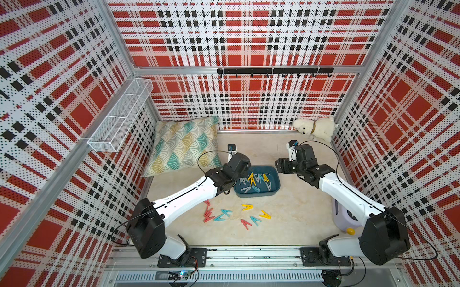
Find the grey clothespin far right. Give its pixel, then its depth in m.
(269, 186), 0.953 m
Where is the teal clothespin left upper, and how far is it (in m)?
(226, 212), 0.876 m
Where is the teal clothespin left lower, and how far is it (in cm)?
(217, 218), 84.8 cm
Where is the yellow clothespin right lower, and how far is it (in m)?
(265, 214), 0.868 m
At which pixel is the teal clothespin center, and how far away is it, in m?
(255, 219), 0.849 m
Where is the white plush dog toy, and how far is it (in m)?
(324, 128), 1.158 m
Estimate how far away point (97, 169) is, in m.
0.696
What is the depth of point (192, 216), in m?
0.874
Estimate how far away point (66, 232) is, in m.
0.569
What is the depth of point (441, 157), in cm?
58.6
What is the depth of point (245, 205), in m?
0.901
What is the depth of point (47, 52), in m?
0.522
